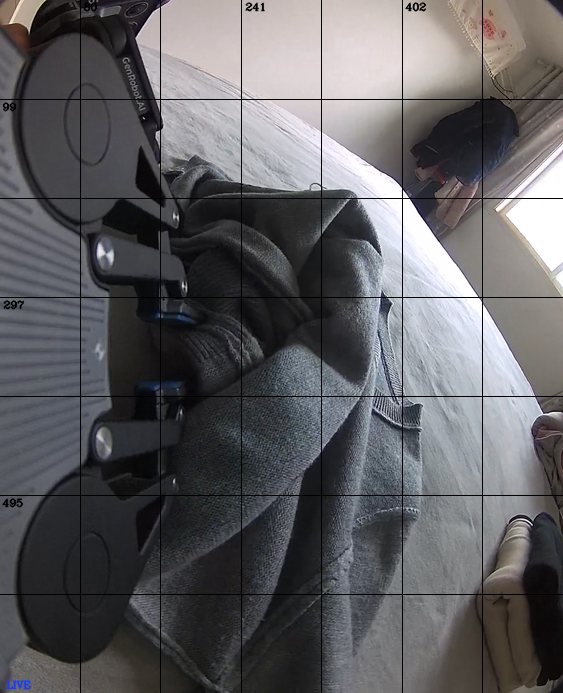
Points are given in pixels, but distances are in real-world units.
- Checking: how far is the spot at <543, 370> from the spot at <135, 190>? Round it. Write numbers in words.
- Two hundred forty-seven centimetres.
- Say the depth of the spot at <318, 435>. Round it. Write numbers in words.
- Eleven centimetres.
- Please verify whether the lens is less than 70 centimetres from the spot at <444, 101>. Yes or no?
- No.
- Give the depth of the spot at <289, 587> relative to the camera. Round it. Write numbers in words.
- Eleven centimetres.
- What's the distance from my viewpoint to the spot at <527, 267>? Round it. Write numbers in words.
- One hundred seventy-six centimetres.
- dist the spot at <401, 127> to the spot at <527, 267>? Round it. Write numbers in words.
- One hundred thirty-eight centimetres.
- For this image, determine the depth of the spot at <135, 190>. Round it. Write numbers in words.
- Six centimetres.
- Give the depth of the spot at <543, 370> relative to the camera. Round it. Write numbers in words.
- One hundred sixty-five centimetres.
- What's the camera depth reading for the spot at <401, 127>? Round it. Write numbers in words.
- One hundred eighty-three centimetres.
